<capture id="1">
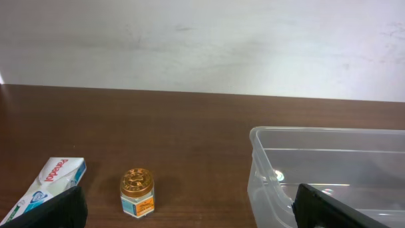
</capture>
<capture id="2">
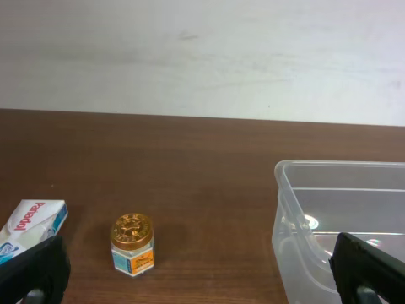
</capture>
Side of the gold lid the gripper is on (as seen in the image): right
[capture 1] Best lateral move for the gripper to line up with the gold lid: left.
